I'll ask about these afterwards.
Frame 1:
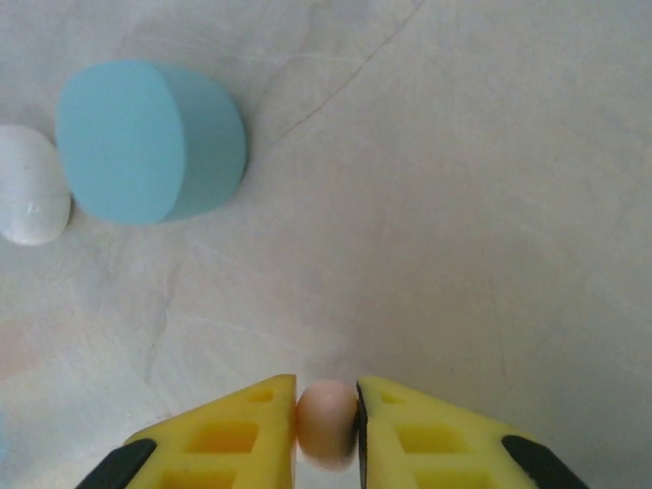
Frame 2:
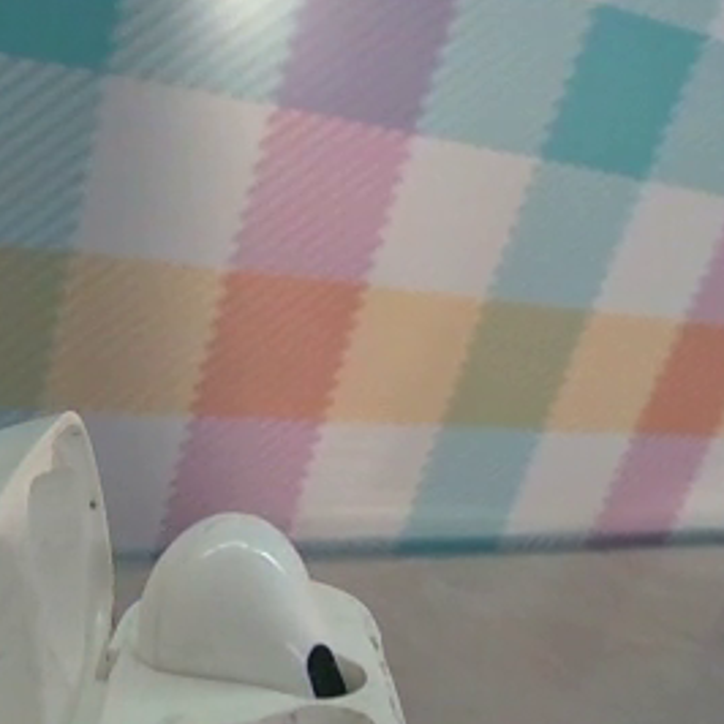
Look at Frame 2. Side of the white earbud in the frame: left.
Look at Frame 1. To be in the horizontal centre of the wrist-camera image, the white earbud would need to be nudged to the right.
